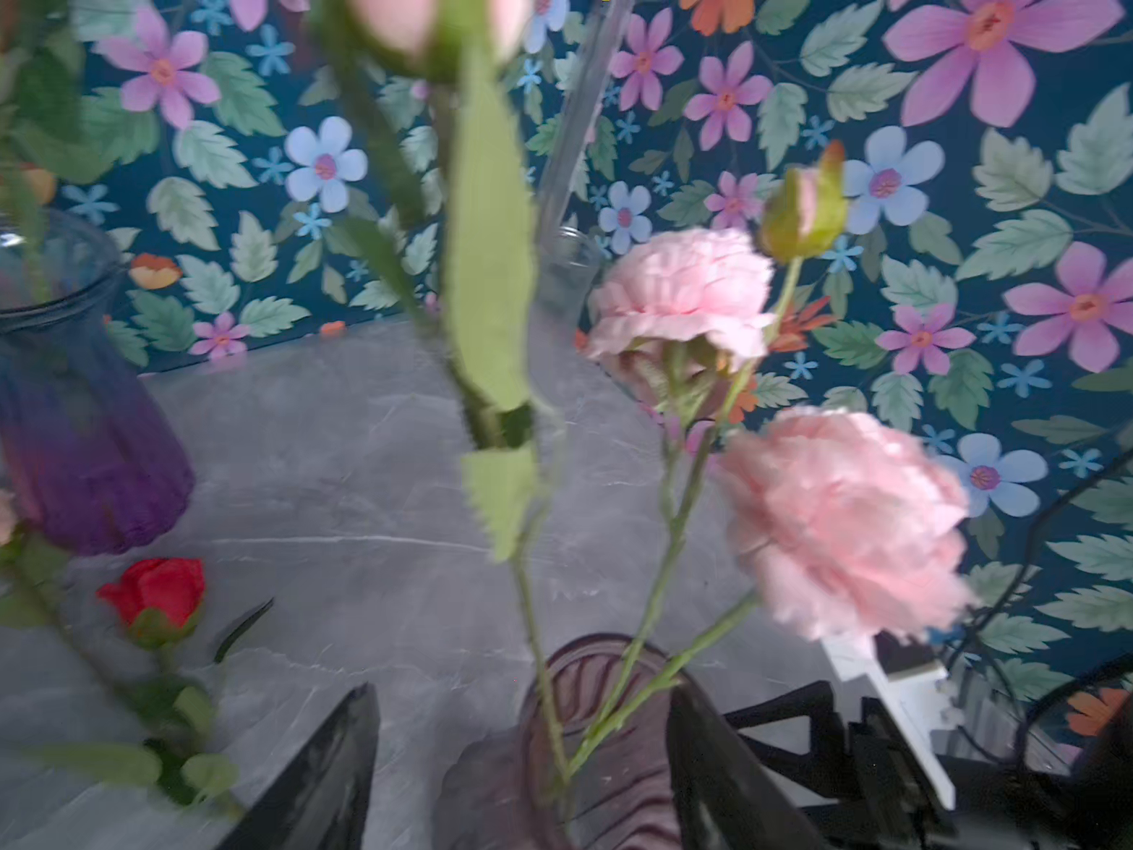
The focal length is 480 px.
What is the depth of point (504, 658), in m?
0.42
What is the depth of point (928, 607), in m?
0.13
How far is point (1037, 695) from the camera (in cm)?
52.6
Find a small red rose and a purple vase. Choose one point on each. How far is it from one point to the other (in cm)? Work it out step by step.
Small red rose: pixel (155, 595), depth ≈ 33.6 cm
Purple vase: pixel (102, 480), depth ≈ 34.2 cm
Offset across the image ≈ 8.5 cm
Depth offset = 34.2 − 33.6 = 0.6 cm
Straight-line distance = √(offset across the image² + depth offset²) = √(8.5² + 0.6²) = 8.5 cm
